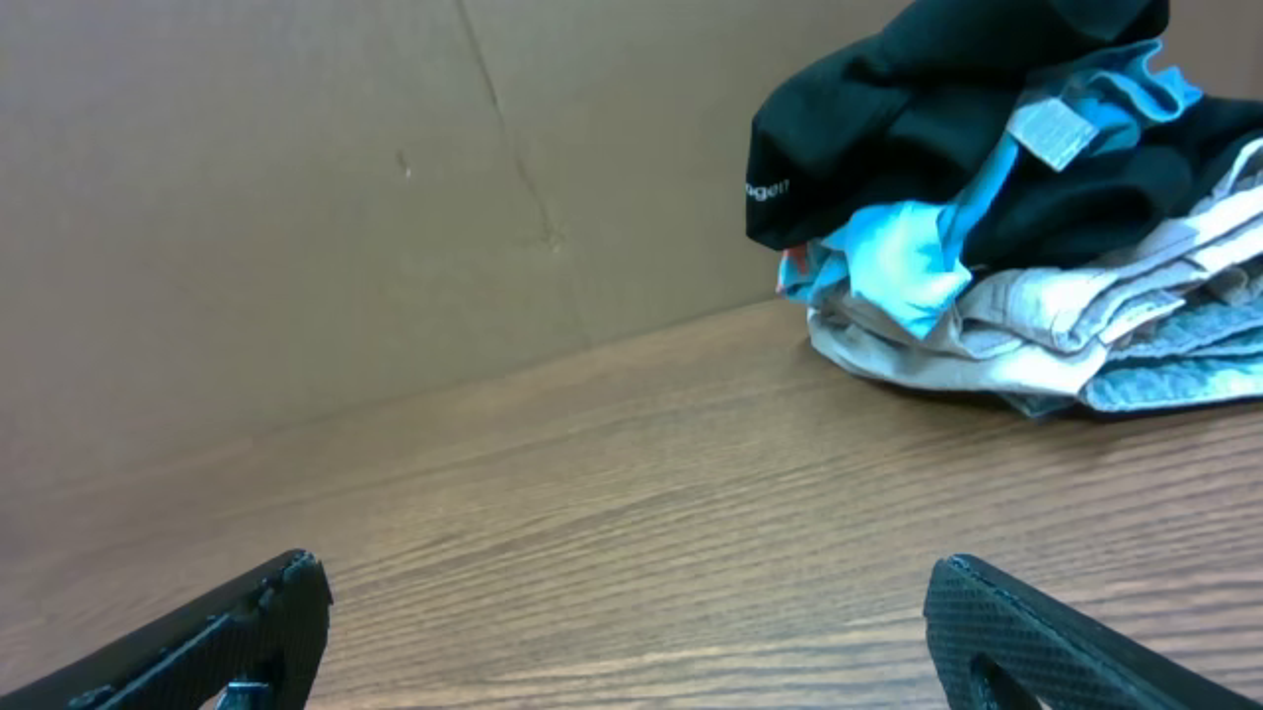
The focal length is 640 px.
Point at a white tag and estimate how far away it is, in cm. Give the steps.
Position in the image: (1050, 129)
Endpoints: (1019, 105), (1078, 151)
Size in the image = √((1078 - 1019)² + (151 - 105)²) = 75 px
True size ≈ 4.0 cm
Distance = focal length · true size / size in the image = 640 · 4.0 / 75 = 34.1 cm
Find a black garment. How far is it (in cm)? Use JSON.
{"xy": [879, 127], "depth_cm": 35.4}
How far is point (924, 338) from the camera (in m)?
0.35
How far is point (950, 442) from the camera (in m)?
0.37
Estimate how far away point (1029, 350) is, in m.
0.33
